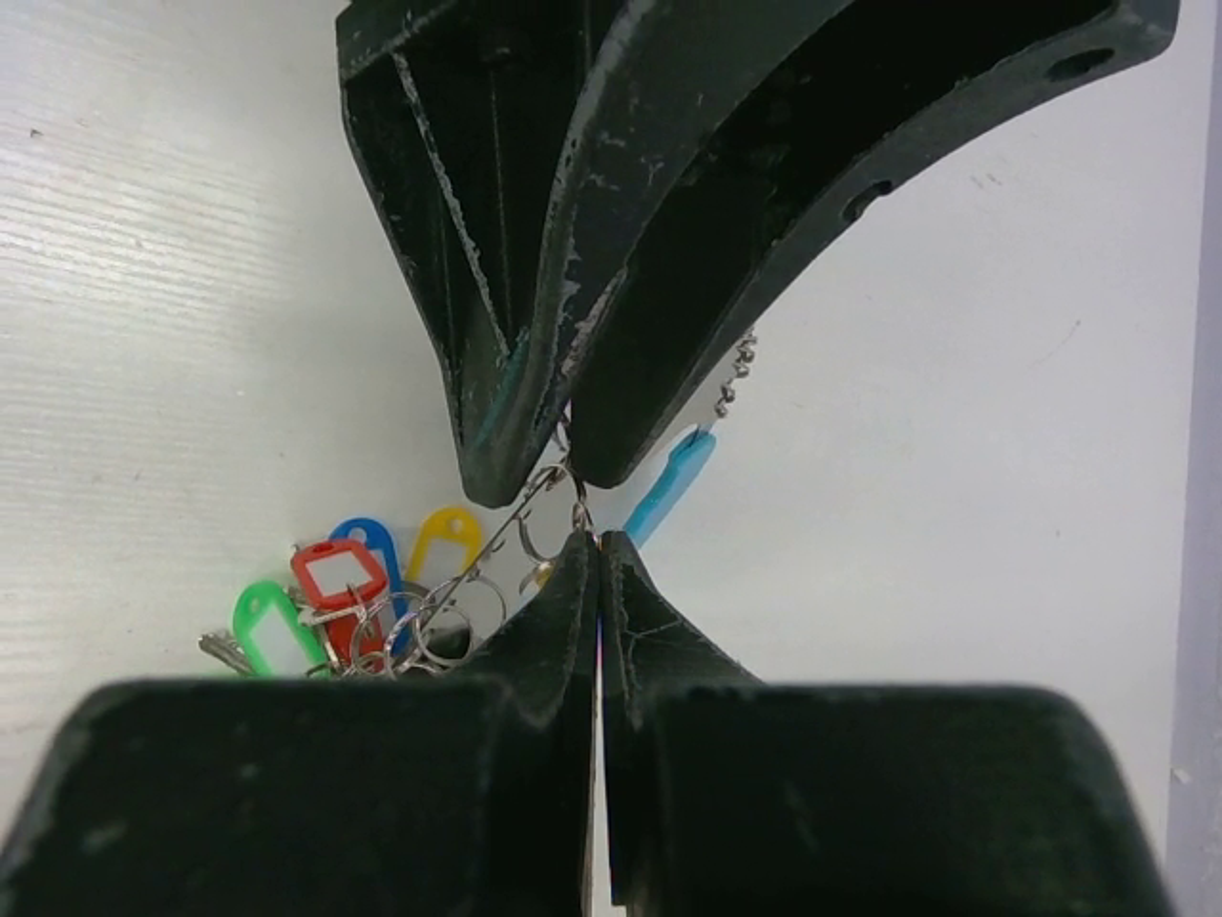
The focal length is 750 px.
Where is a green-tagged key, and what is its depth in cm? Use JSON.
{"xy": [281, 648], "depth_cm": 22.4}
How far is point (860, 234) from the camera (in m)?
0.363
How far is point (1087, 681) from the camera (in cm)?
46.0
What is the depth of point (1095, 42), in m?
0.086
